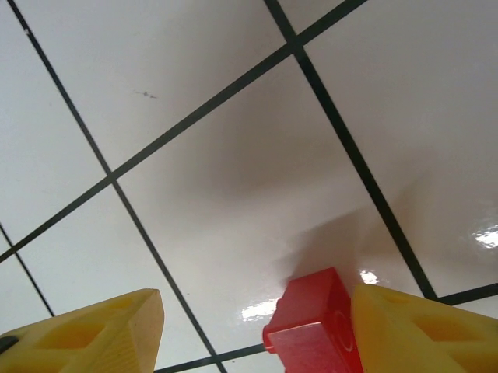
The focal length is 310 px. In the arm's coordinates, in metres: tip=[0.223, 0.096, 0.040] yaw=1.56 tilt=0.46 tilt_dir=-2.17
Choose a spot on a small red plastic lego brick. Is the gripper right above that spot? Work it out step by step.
Small red plastic lego brick: at (311, 327)
Where the gripper would land: (284, 261)
Offset right in the image ≈ 0.017 m
Offset up in the image ≈ -0.005 m
Image right, in the arm's axes = (cos(yaw), sin(yaw)) = (cos(1.56), sin(1.56)) = (0.011, 1.000)
Image up, in the arm's axes = (-sin(yaw), cos(yaw)) = (-1.000, 0.011)
Move = offset right * image right + offset up * image up = 0.017 * (0.011, 1.000) + (-0.005) * (-1.000, 0.011) = (0.005, 0.017) m
Goal = tip + move = (0.223, 0.096) + (0.005, 0.017) = (0.228, 0.113) m
Distance to move = sqrt(0.005^2 + 0.017^2) = 0.018 m
Lined up (within 0.02 m)? 0.018 < 0.02, so yes
